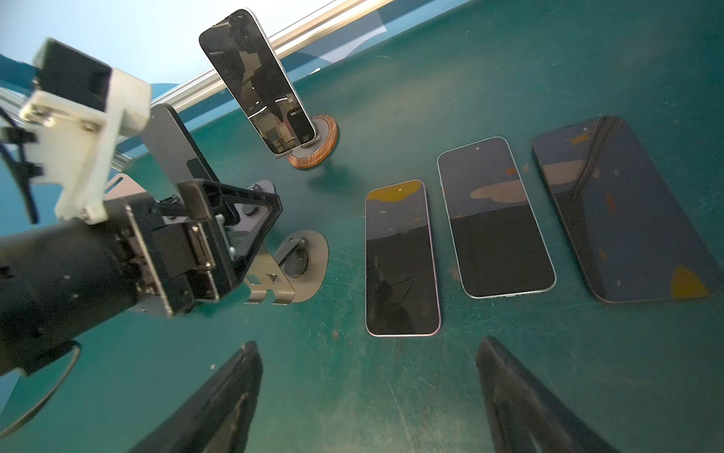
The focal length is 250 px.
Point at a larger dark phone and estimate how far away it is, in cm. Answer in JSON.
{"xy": [642, 253], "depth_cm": 18.5}
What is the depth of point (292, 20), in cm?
41.8
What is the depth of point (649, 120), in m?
0.221
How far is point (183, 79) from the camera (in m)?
0.518
